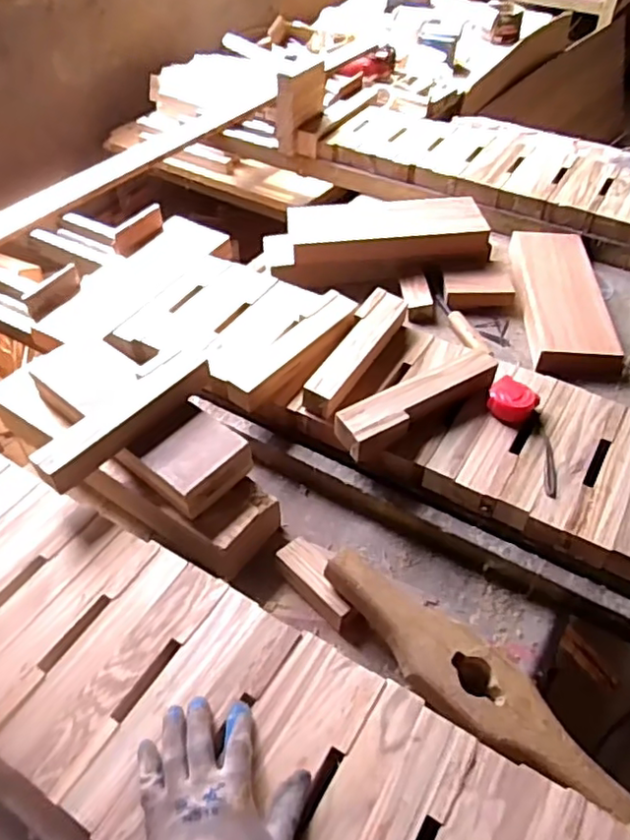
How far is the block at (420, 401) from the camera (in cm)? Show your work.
Endpoints: (338, 441), (496, 361)
True size ≈ 24.8 cm
Size in pixels = √((496 - 338)² + (441 - 361)²) = 177 px
Focal length ≈ 620 px
Distance from the camera = focal length · true size / size in pixels = 620 · 24.8 / 177 = 86.9 cm
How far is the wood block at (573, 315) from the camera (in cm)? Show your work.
Endpoints: (548, 233), (583, 379)
True size ≈ 28.4 cm
Size in pixels = √((583 - 548)² + (379 - 233)²) = 150 px
Distance from the camera = focal length · true size / size in pixels = 620 · 28.4 / 150 = 117.4 cm
